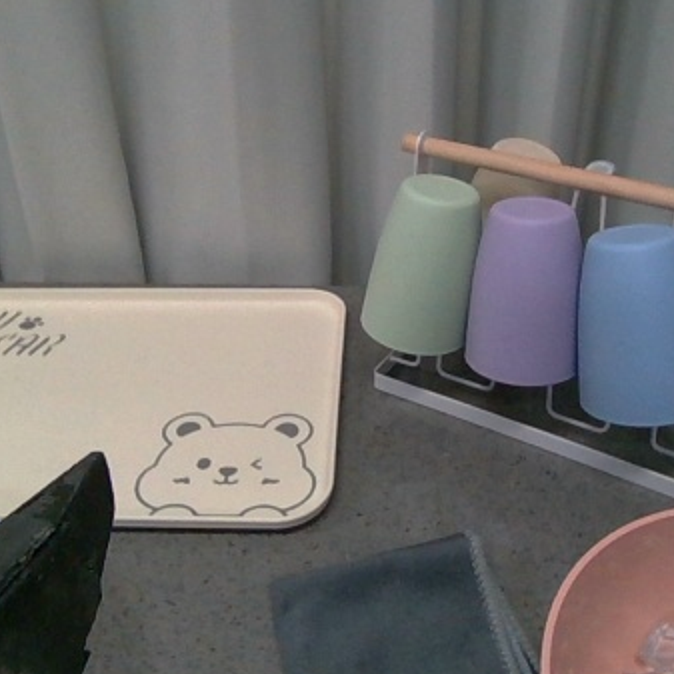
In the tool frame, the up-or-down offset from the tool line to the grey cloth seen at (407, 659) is 291 millimetres down.
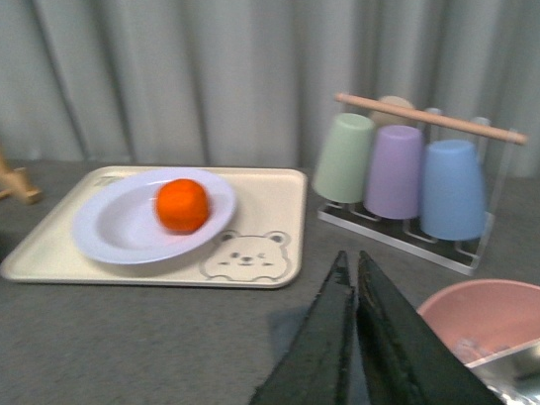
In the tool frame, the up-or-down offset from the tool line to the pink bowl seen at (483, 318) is 241 millimetres down.
